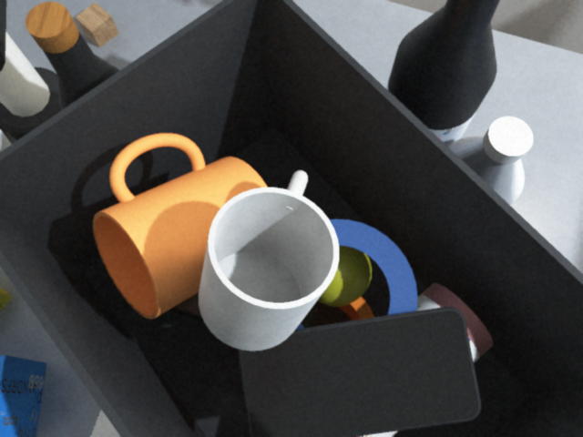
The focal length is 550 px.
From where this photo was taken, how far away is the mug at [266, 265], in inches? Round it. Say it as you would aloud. fifteen inches
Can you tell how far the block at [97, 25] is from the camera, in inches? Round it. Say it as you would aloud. twenty-four inches
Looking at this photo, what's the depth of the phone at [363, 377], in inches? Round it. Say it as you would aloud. fifteen inches
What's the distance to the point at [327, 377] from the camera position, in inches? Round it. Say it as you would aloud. fifteen inches
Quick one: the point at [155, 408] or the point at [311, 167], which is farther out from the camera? the point at [311, 167]
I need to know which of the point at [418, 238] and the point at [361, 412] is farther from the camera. the point at [418, 238]
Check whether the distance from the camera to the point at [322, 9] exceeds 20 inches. yes
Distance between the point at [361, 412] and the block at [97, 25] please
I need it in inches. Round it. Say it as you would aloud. twenty inches
